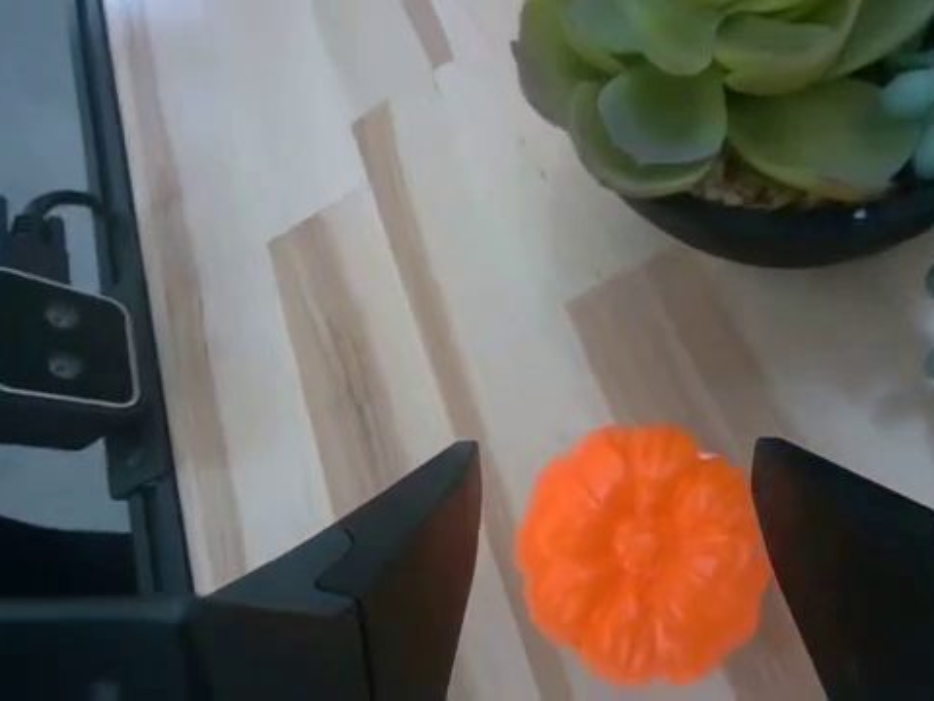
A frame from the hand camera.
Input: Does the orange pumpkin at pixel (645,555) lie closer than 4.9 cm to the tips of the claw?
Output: yes
